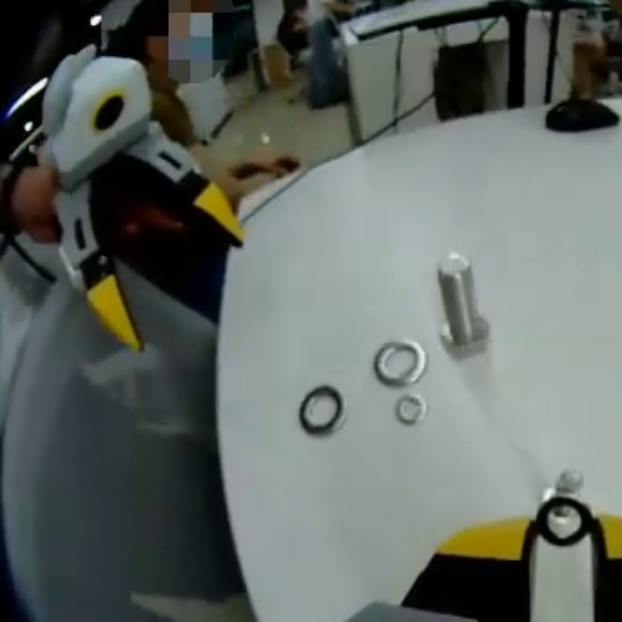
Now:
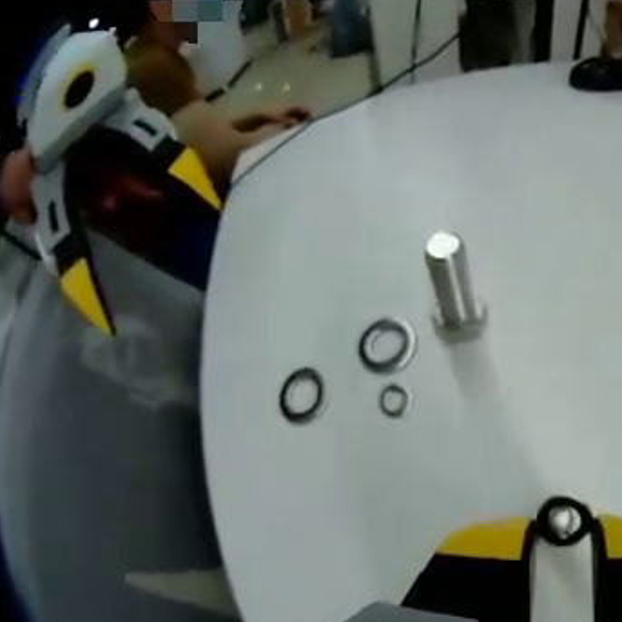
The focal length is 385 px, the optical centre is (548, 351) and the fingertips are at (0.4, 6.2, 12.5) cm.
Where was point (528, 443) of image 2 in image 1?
[533, 440]
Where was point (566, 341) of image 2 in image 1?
[561, 351]
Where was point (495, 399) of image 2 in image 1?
[502, 407]
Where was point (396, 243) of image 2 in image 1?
[400, 274]
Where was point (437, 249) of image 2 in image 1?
[449, 267]
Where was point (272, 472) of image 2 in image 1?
[293, 482]
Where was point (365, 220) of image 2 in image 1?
[371, 254]
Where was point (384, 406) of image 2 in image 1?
[400, 415]
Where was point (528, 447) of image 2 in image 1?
[533, 451]
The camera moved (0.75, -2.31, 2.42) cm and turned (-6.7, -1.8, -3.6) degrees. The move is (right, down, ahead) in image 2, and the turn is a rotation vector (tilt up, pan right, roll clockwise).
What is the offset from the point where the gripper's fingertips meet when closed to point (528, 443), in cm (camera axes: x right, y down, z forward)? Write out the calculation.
Match in image 1: (533, 440)
Lens distortion: small
Corrected for the turn = (533, 440) rotated by (6.7, 1.8, 3.6) degrees = (541, 393)
Disparity in y = 393 − 443 = -50 px
Pixels from centre = 393 − 351 = 42 px
Depth = (focal length × move down − pixels from centre × move ahead) ÷ disparity = (385 × (-2.31) − 42 × 2.42) ÷ (-50) = (-889.35 − 101.64) ÷ (-50) = -990.99 ÷ (-50) = 19.8 cm
Right of the camera = (x − centre x) × depth ÷ focal length = (528 − 548) × 19.8 ÷ 385 = -1.0 cm
Down from the camera = (y − centre y) × depth ÷ focal length = (443 − 351) × 19.8 ÷ 385 = 4.7 cm
From the fingertips = (right, down, depth) − fingertips = (-1.0, 4.7, 19.8) − (0.4, 6.2, 12.5) = (-1.4, -1.5, 7.3) cm
Would closing now pinch that exact spot? no
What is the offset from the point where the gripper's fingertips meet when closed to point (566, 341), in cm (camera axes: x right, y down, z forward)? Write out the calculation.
Match in image 1: (561, 351)
Lens distortion: small
Corrected for the turn = (561, 351) rotated by (6.7, 1.8, 3.6) degrees = (575, 307)
Disparity in y = 307 − 341 = -34 px
Pixels from centre = 307 − 351 = -44 px
Depth = (focal length × move down − pixels from centre × move ahead) ÷ disparity = (385 × (-2.31) − (-44) × 2.42) ÷ (-34) = (-889.35 − (-106.48)) ÷ (-34) = -782.87 ÷ (-34) = 23.0 cm
Right of the camera = (x − centre x) × depth ÷ focal length = (566 − 548) × 23.0 ÷ 385 = 1.1 cm
Down from the camera = (y − centre y) × depth ÷ focal length = (341 − 351) × 23.0 ÷ 385 = -0.6 cm
From the fingertips = (right, down, depth) − fingertips = (1.1, -0.6, 23.0) − (0.4, 6.2, 12.5) = (0.7, -6.8, 10.5) cm
Would closing now pinch that exact spot? no
